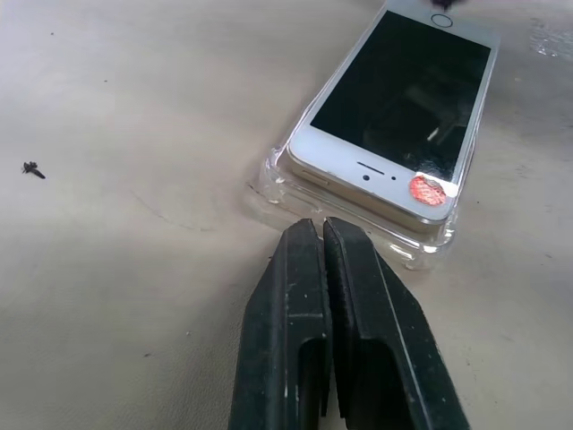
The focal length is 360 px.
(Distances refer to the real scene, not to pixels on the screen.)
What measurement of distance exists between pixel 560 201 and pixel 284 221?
0.330ft

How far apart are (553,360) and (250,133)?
0.107 meters

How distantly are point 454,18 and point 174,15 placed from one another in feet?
0.419

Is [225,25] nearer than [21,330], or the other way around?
[21,330]

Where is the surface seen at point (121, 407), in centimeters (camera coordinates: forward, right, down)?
(7.0, -3.3, 3.9)

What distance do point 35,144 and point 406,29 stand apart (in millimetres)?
149

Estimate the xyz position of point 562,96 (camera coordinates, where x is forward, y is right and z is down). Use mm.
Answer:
(166, 132, -57)

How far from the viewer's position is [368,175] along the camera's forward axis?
0.107 m

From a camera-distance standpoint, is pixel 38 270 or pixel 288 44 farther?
pixel 288 44

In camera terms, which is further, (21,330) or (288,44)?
(288,44)

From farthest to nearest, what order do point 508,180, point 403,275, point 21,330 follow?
point 508,180 → point 403,275 → point 21,330

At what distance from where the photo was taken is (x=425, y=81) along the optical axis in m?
0.135

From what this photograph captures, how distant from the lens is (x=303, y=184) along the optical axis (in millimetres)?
108

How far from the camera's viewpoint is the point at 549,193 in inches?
4.93

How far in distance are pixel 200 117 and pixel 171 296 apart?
6.4 cm

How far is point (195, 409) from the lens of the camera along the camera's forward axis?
0.237 feet

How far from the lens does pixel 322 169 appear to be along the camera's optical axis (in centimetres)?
10.6

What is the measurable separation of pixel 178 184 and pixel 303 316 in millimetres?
62

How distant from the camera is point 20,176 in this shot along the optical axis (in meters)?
0.098

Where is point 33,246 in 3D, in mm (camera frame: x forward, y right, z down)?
(87, -63, 8)

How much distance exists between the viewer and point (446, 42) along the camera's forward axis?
0.150 meters

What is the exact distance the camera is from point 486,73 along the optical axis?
0.467 feet

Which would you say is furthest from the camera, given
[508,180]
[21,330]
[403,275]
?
[508,180]
